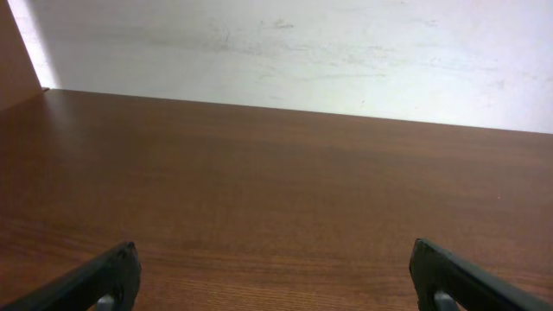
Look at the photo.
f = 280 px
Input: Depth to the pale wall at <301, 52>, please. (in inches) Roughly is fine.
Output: 22 inches
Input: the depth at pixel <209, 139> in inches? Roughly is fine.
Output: 19 inches
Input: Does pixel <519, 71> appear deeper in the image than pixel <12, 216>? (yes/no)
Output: Yes
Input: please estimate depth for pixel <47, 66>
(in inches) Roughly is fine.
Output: 24 inches
